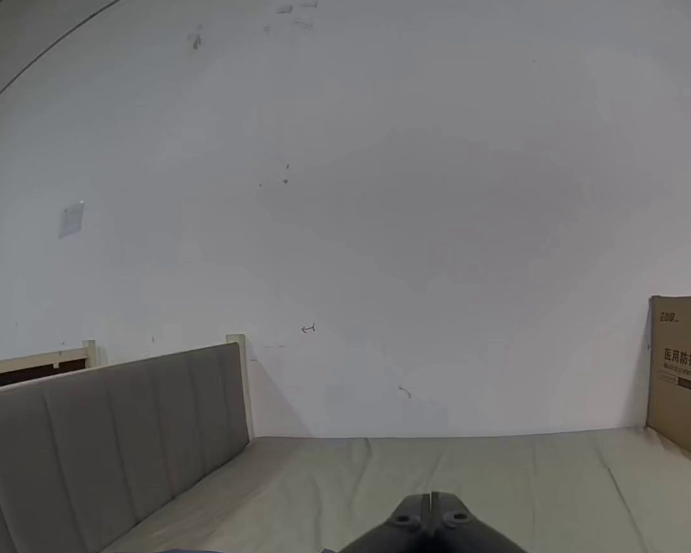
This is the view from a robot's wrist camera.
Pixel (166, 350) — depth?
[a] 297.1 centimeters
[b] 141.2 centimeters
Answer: [b] 141.2 centimeters
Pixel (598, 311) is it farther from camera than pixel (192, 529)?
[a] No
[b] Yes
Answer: [b] Yes
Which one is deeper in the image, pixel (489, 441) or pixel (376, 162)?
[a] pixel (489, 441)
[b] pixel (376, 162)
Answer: [b] pixel (376, 162)
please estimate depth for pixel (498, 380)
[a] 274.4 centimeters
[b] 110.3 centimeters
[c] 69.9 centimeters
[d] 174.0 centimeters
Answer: [b] 110.3 centimeters
